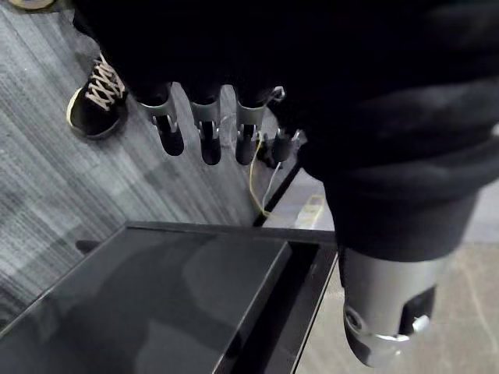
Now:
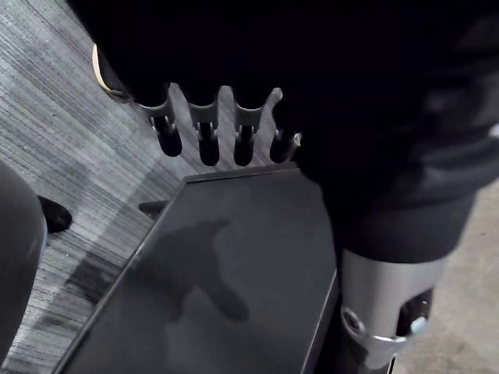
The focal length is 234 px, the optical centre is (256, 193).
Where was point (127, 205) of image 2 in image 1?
[63, 240]
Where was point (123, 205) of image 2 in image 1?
[58, 239]
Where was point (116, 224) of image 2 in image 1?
[43, 258]
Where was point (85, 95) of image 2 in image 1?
[50, 123]
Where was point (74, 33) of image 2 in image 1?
[56, 68]
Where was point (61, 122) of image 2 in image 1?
[15, 145]
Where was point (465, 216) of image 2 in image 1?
on the gripper
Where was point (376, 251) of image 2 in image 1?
on the gripper
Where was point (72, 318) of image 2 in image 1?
out of view
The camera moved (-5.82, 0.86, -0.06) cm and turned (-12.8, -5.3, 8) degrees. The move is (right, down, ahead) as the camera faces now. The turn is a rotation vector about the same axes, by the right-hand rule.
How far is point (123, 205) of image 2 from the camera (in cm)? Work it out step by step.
Match in image 1: (58, 239)
Lens distortion: small
With the camera's turn undone = (58, 239) rotated by (12.8, 5.3, -8) degrees = (101, 208)
Parallax in x = 101 - 123 = -22 px
Pixels from centre = 101 - 256 = -155 px
Depth = (focal length × move right - pixels from centre × move ahead) / parallax = (234 × (-5.82) - (-155) × (-0.06)) / (-22) = (-1361.88 - 9.3) / (-22) = -1371.18 / (-22) = 62.3 cm
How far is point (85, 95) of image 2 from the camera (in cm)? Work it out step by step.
Match in image 1: (50, 123)
Lens distortion: small
With the camera's turn undone = (50, 123) rotated by (12.8, 5.3, -8) degrees = (60, 99)
Parallax in x = 60 - 85 = -25 px
Pixels from centre = 60 - 256 = -196 px
Depth = (focal length × move right - pixels from centre × move ahead) / parallax = (234 × (-5.82) - (-196) × (-0.06)) / (-25) = (-1361.88 - 11.76) / (-25) = -1373.64 / (-25) = 54.9 cm
